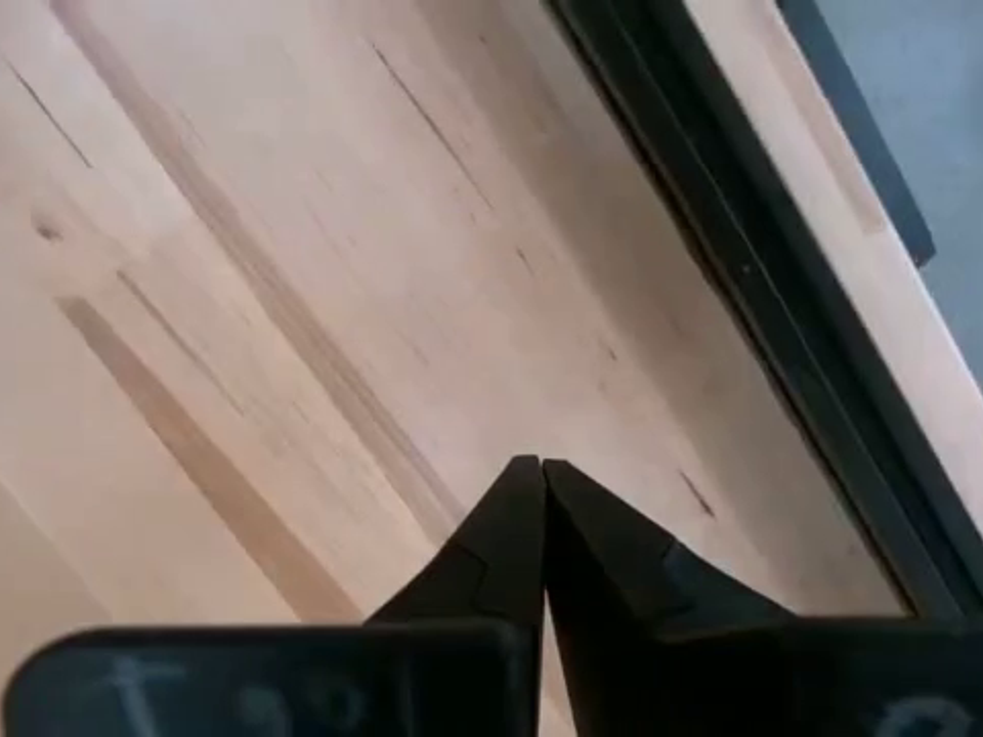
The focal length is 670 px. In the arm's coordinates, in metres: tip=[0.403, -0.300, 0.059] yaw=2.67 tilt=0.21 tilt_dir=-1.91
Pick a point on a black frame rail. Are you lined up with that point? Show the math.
Black frame rail: pixel (781, 308)
Going straight down, the gripper lands at: (533, 404)
Offset right in the image ≈ 0.056 m
Offset up in the image ≈ 0.026 m
Image right, in the arm's axes = (cos(yaw), sin(yaw)) = (cos(2.67), sin(2.67)) = (-0.891, 0.454)
Image up, in the arm's axes = (-sin(yaw), cos(yaw)) = (-0.454, -0.891)
Move = offset right × image right + offset up × image up = 0.056 × (-0.891, 0.454) + 0.026 × (-0.454, -0.891) = (-0.062, 0.002) m
Goal = tip + move = (0.403, -0.300) + (-0.062, 0.002) = (0.341, -0.298) m
Distance to move = √((-0.062)² + 0.002²) = 0.062 m
Lined up (within 0.02 m)? 0.062 ≥ 0.02, so no
